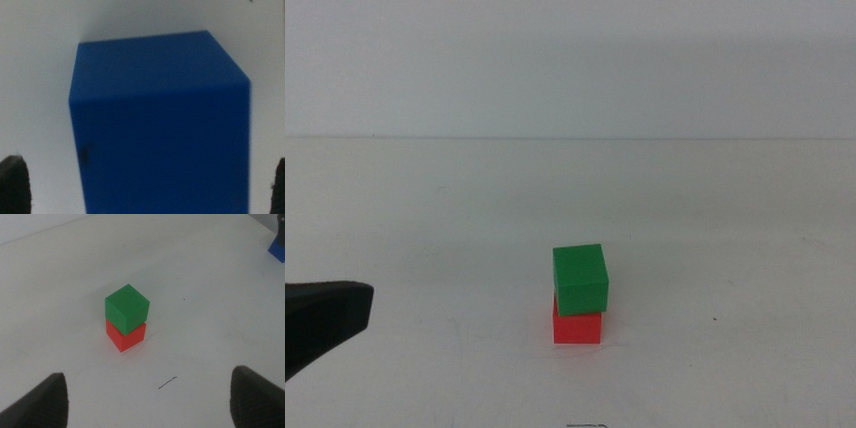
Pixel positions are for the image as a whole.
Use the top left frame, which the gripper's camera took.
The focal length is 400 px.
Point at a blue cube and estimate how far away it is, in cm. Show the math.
Pixel: (156, 128)
Opposite edges: (76, 144), (249, 127)
Size in pixels = √((249 - 76)² + (144 - 127)²) = 174 px
Real size ≈ 5.0 cm
Depth = focal length × real size / size in pixels = 400 × 5.0 / 174 = 11.5 cm
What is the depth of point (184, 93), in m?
0.111
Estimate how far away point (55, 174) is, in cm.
17.9
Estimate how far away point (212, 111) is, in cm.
11.2
